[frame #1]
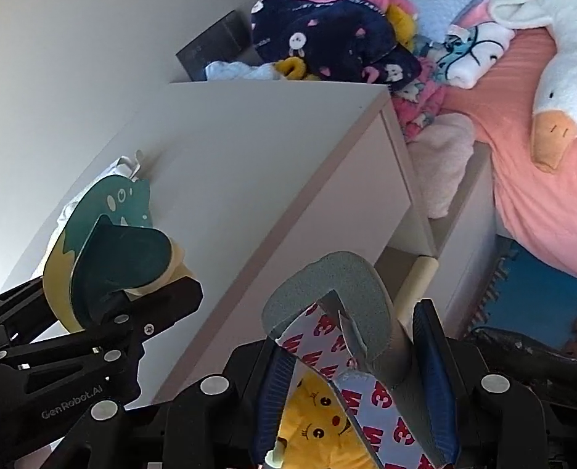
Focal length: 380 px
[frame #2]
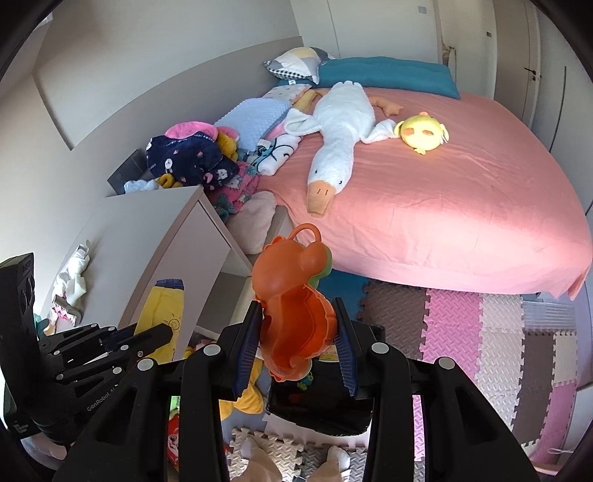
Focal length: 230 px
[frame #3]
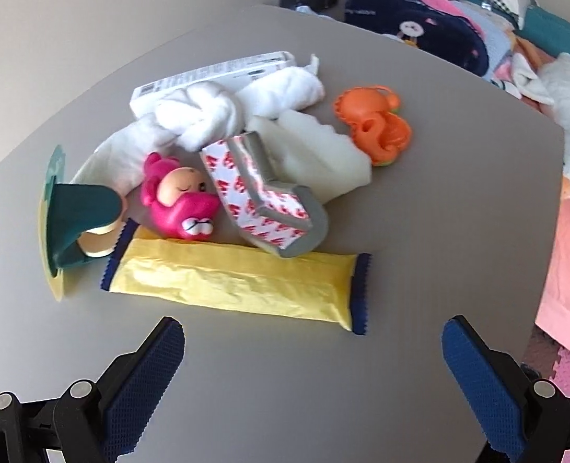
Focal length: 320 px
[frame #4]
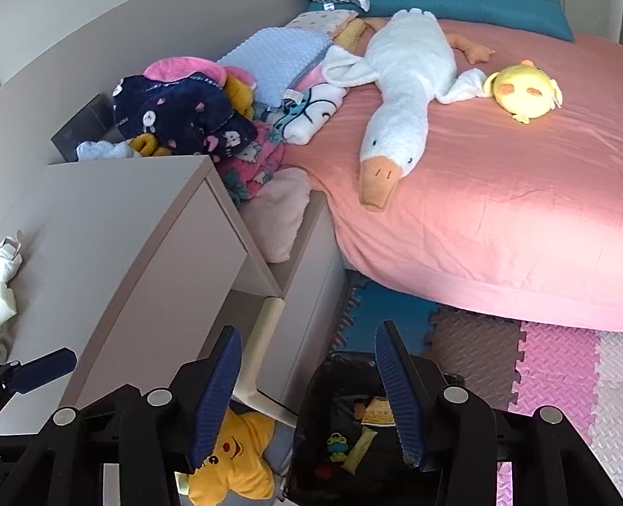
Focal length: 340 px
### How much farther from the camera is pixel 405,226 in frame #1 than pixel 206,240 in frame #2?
10.1 centimeters

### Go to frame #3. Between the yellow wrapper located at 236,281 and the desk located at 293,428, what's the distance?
7.8 centimeters

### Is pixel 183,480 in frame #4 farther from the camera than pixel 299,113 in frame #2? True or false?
false

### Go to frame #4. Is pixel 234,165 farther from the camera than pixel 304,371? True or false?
false

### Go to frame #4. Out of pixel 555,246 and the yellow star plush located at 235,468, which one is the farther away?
the yellow star plush located at 235,468

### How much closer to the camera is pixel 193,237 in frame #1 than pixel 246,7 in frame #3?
8.4 centimeters

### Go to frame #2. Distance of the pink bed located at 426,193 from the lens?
62.2 centimeters

